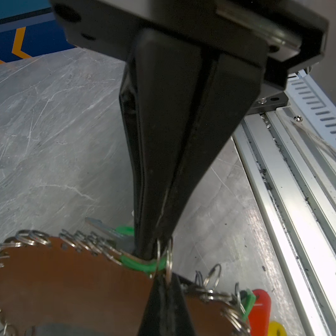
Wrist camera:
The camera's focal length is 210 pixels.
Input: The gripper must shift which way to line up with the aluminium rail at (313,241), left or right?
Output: right
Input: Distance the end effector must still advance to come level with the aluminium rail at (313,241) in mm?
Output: 71
